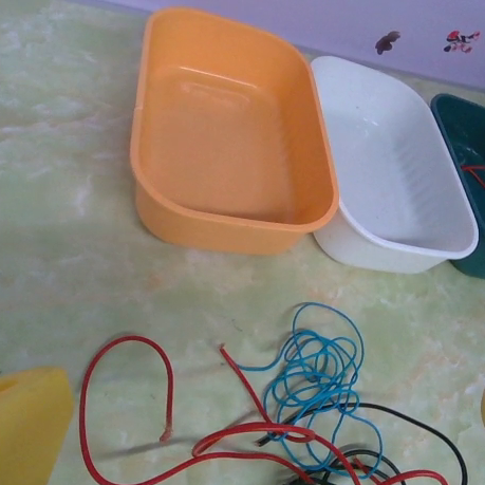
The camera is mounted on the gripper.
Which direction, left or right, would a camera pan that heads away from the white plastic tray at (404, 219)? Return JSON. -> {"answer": "left"}
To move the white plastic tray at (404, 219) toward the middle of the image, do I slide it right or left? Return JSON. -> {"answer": "left"}
